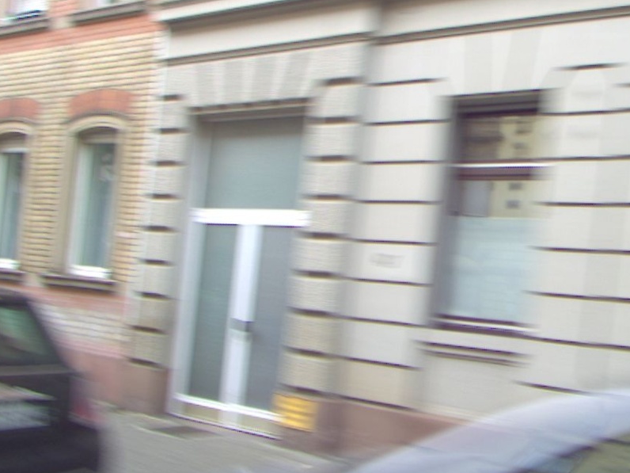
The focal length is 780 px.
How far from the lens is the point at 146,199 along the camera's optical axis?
32.5 ft

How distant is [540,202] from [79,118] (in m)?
6.69

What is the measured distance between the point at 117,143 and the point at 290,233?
3433 millimetres

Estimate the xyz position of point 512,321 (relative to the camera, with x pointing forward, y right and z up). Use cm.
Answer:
(682, 177, -71)

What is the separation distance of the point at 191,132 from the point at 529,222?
433 centimetres

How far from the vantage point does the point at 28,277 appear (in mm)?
11520

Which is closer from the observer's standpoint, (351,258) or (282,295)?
(351,258)

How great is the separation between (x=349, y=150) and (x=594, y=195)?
102 inches

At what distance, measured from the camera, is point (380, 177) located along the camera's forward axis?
7.71 meters

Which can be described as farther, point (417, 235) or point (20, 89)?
point (20, 89)

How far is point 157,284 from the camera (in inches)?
371

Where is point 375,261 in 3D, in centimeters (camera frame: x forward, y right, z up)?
(761, 59, -23)

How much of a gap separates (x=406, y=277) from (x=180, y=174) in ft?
11.0

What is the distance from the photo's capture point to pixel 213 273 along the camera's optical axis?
940 cm

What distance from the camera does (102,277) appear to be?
35.7ft

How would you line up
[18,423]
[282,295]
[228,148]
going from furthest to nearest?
[228,148]
[282,295]
[18,423]

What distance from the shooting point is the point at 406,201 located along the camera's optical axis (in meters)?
7.48

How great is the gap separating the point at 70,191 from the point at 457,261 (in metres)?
6.06

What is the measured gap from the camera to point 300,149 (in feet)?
28.4

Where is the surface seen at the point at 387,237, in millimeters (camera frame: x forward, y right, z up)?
(7553, 708, -6)

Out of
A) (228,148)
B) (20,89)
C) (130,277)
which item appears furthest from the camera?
(20,89)

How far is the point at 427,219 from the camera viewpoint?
727 centimetres

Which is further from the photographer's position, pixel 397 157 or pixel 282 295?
pixel 282 295
